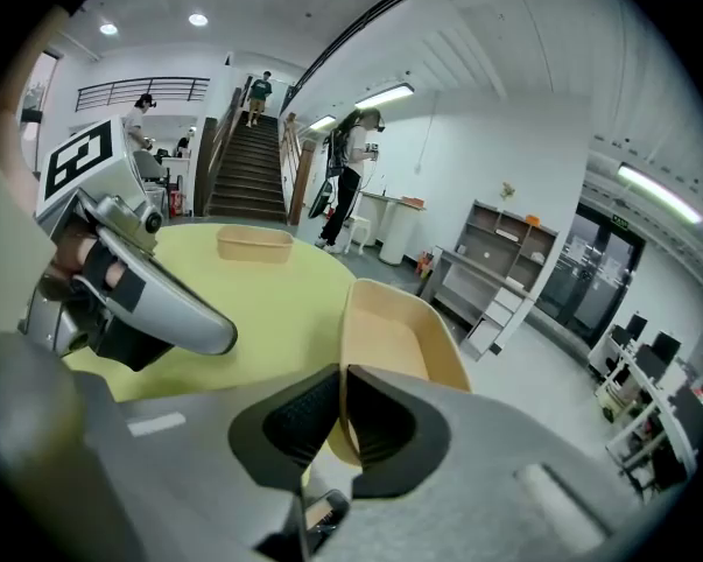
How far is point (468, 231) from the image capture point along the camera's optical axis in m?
1.637

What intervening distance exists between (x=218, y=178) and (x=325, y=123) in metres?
2.638

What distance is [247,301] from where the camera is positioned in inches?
9.07

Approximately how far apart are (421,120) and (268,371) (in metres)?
3.136

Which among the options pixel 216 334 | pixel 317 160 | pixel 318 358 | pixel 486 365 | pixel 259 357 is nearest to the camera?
pixel 216 334

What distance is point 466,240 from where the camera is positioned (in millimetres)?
1660

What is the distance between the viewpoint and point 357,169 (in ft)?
4.797

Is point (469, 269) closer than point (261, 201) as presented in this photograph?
Yes

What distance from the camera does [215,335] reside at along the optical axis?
8.1 cm

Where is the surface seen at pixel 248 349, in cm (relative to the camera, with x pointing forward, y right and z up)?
(16.7, -11.0, -7.5)

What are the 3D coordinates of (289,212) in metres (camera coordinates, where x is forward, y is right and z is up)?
(2.455, -0.928, 1.029)

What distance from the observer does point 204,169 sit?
1.528 m

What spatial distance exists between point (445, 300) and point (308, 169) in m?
2.524

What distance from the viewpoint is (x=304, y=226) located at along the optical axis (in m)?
2.594

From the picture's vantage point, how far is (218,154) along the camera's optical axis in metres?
2.152

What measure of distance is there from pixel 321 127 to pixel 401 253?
4082 millimetres

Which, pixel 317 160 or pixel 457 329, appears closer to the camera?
pixel 457 329

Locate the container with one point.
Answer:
(389, 332)
